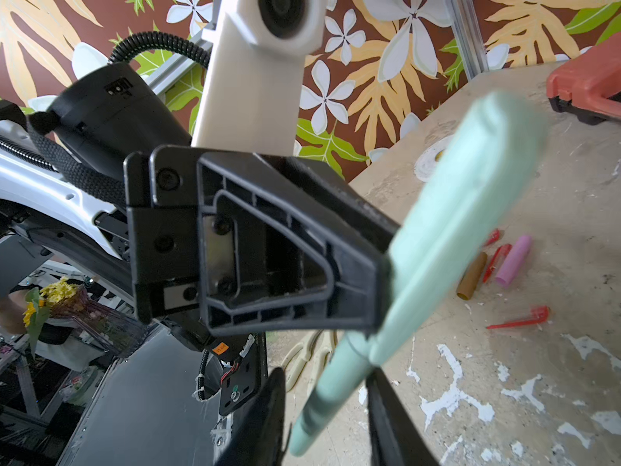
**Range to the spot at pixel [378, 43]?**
60.3 centimeters.

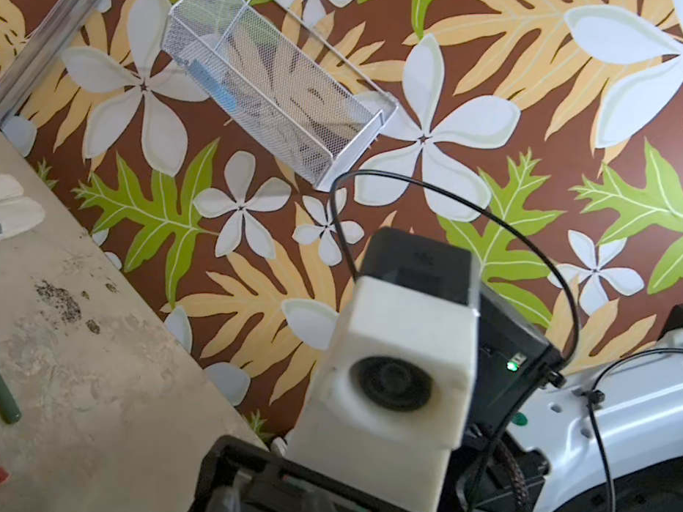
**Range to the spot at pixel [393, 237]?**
14.2 centimeters.

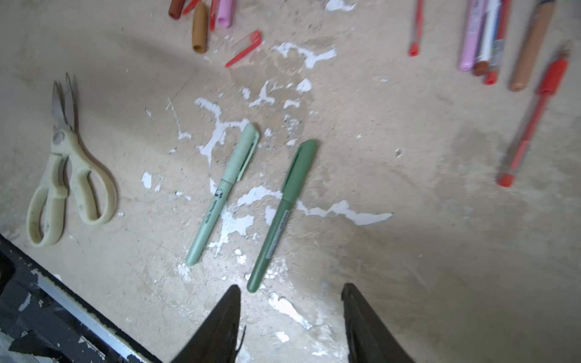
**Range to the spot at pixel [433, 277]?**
16.5 centimeters.

